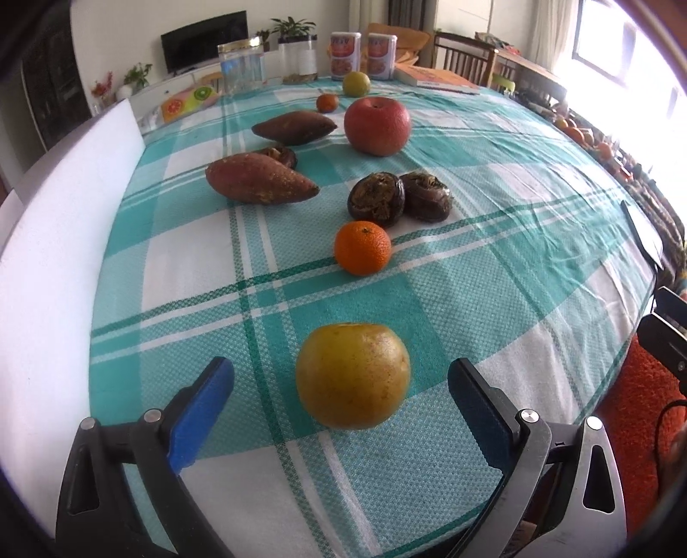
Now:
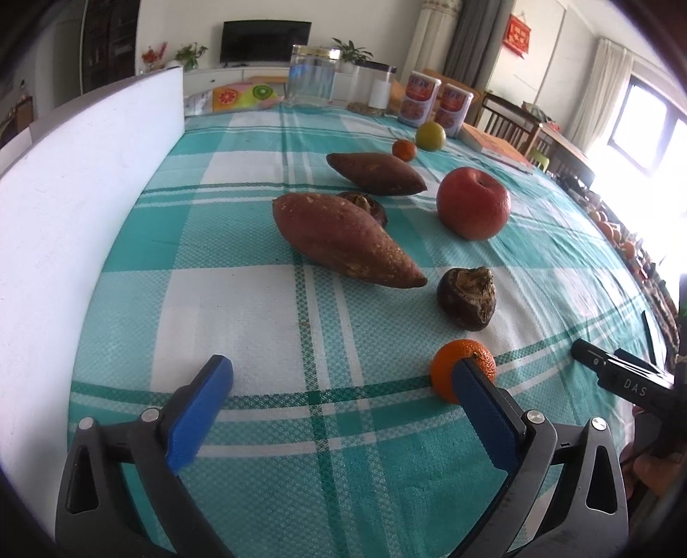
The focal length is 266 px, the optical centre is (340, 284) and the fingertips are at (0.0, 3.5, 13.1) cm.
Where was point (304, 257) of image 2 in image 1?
[234, 202]
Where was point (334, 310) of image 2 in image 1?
[256, 228]
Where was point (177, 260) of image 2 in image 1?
[153, 231]
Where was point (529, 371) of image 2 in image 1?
[444, 245]
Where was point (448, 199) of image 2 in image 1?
[351, 128]
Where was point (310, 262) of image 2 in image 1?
[239, 203]
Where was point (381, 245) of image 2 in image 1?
[276, 173]
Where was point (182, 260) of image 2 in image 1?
[155, 230]
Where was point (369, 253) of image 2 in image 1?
[268, 181]
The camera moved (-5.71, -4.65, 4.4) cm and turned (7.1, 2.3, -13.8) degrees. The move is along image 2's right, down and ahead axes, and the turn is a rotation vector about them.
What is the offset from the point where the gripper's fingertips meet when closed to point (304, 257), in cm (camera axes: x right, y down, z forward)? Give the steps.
In image 1: (234, 202)
Lens distortion: too large to triangulate
Estimated depth ~ 16.3 cm
Right of the camera = (x - centre x) * depth / focal length = (304 - 340) * 16.3 / 266 = -2.2 cm
Down from the camera = (y - centre y) * depth / focal length = (257 - 284) * 16.3 / 266 = -1.7 cm
From the fingertips = (right, down, depth) - fingertips = (-2.2, -1.7, 16.3) - (0.0, 3.5, 13.1) = (-2.2, -5.2, 3.2) cm
Is that point where the fingertips would close? no
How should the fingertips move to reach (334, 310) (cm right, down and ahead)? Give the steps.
In image 1: (256, 228)
Lens distortion: small
With the camera's turn undone = (256, 228) rotated by (-7.1, -2.3, 13.8) degrees = (258, 242)
Disparity in x = 258 - 334 = -76 px
Pixels from centre = 258 - 340 = -82 px
Depth = (focal length * move right - pixels from centre * move ahead) / disparity = (266 * (-5.71) - (-82) * 4.4) / (-76) = (-1518.86 - (-360.8)) / (-76) = -1158.06 / (-76) = 15.2 cm
Right of the camera = (x - centre x) * depth / focal length = (334 - 340) * 15.2 / 266 = -0.3 cm
Down from the camera = (y - centre y) * depth / focal length = (310 - 284) * 15.2 / 266 = 1.5 cm
From the fingertips = (right, down, depth) - fingertips = (-0.3, 1.5, 15.2) - (0.0, 3.5, 13.1) = (-0.3, -2.0, 2.1) cm
Is that point where the fingertips would close? no
